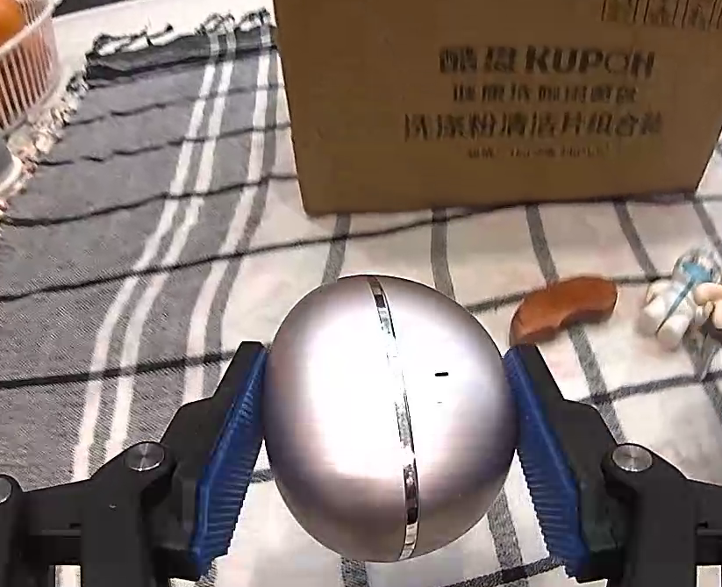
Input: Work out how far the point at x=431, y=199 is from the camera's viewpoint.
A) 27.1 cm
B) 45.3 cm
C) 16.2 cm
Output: A
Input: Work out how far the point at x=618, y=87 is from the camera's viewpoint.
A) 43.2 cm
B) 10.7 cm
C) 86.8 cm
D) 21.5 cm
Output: D
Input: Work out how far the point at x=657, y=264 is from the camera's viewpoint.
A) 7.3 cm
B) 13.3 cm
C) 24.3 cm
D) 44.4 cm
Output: C
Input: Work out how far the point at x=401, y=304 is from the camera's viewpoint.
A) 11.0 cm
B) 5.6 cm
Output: A
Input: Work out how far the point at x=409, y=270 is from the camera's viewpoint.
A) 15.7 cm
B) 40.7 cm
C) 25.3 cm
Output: C
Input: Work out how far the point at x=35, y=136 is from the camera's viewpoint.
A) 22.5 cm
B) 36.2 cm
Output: B
